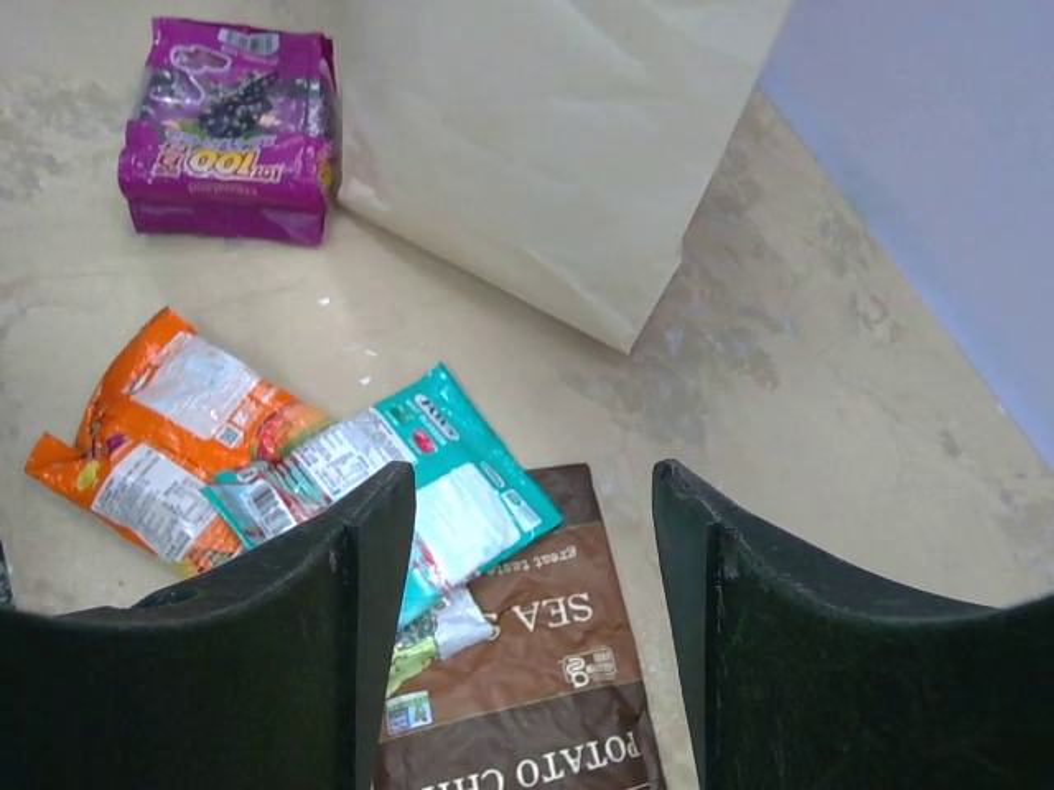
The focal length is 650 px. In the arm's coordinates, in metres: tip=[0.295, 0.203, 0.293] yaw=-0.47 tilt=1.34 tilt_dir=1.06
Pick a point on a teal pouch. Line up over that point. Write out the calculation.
Teal pouch: pixel (481, 506)
Going straight down, the gripper lands at: (466, 616)
Error right in the picture ≈ 0.007 m
Error up in the picture ≈ 0.065 m
Picture right, in the arm's axes = (cos(yaw), sin(yaw)) = (cos(-0.47), sin(-0.47)) = (0.892, -0.453)
Picture up, in the arm's axes = (-sin(yaw), cos(yaw)) = (0.453, 0.892)
Move = error right × picture right + error up × picture up = 0.007 × (0.892, -0.453) + 0.065 × (0.453, 0.892) = (0.036, 0.055) m
New position = tip + move = (0.295, 0.203) + (0.036, 0.055) = (0.331, 0.258) m
Distance to move = √(0.036² + 0.055²) = 0.066 m
Lined up already (within 0.02 m)? 0.066 ≥ 0.02, so no
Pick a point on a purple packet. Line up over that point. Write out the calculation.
Purple packet: pixel (228, 155)
Going straight down, the gripper lands at: (466, 616)
Error right in the picture ≈ -0.181 m
Error up in the picture ≈ 0.298 m
Picture right, in the arm's axes = (cos(yaw), sin(yaw)) = (cos(-0.47), sin(-0.47)) = (0.892, -0.453)
Picture up, in the arm's axes = (-sin(yaw), cos(yaw)) = (0.453, 0.892)
Move = error right × picture right + error up × picture up = -0.181 × (0.892, -0.453) + 0.298 × (0.453, 0.892) = (-0.026, 0.348) m
New position = tip + move = (0.295, 0.203) + (-0.026, 0.348) = (0.269, 0.551) m
Distance to move = √((-0.026)² + 0.348²) = 0.349 m
Lined up already (within 0.02 m)? 0.349 ≥ 0.02, so no
